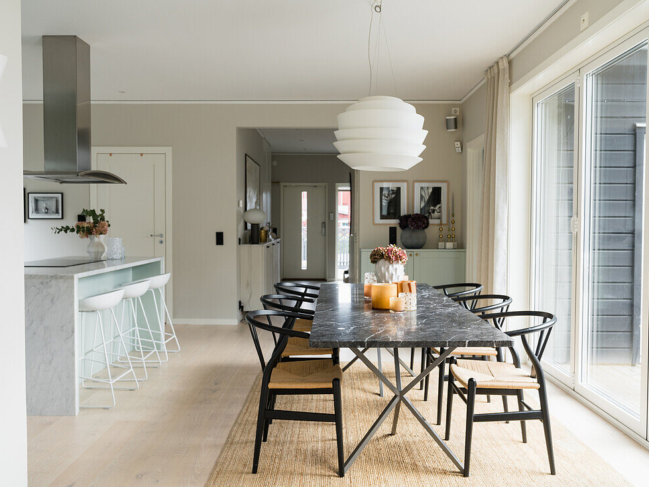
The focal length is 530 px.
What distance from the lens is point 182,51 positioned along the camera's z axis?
4.53 meters

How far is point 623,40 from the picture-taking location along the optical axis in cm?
309

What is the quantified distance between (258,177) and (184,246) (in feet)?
7.88

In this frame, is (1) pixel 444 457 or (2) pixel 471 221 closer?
(1) pixel 444 457

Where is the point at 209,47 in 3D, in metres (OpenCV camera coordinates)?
(-0.97, -1.64, 4.42)

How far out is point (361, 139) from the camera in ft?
9.35

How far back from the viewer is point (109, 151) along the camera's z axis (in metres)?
6.38

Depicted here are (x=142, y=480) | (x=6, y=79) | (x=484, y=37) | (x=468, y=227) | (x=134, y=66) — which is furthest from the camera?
(x=468, y=227)

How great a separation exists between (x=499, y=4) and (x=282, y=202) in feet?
26.6

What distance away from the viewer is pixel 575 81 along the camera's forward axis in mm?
3702

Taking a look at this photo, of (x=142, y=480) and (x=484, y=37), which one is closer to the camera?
(x=142, y=480)

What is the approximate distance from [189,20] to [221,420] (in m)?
2.80

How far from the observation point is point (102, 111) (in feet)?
20.9

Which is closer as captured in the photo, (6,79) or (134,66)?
(6,79)

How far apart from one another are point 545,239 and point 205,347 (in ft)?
10.9

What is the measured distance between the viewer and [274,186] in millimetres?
11266

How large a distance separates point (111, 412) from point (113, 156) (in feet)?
12.6

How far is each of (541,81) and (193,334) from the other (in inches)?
168

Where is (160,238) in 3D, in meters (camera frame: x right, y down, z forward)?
(-2.01, -0.06, 6.45)

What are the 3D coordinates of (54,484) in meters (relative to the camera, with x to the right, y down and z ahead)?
(-1.25, 1.12, 2.45)

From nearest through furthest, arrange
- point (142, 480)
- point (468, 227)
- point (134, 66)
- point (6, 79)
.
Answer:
point (6, 79) → point (142, 480) → point (134, 66) → point (468, 227)

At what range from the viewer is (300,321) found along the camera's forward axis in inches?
163

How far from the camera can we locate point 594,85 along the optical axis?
3.50 metres
